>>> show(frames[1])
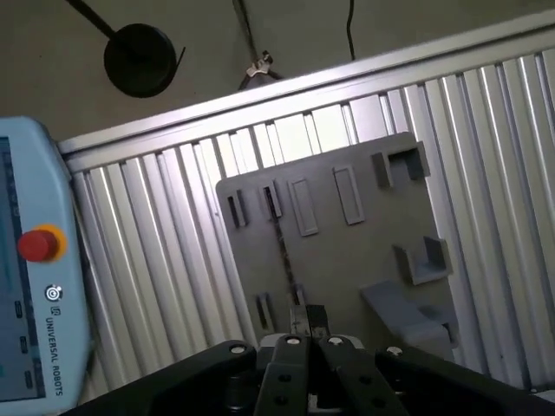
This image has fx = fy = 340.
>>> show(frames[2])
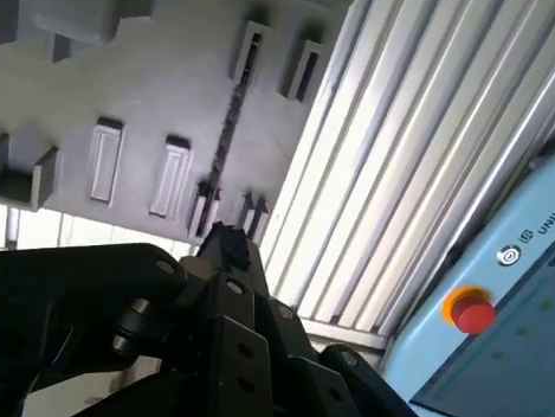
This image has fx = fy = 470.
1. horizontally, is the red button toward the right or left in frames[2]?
Right
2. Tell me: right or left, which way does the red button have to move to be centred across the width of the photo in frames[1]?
Right
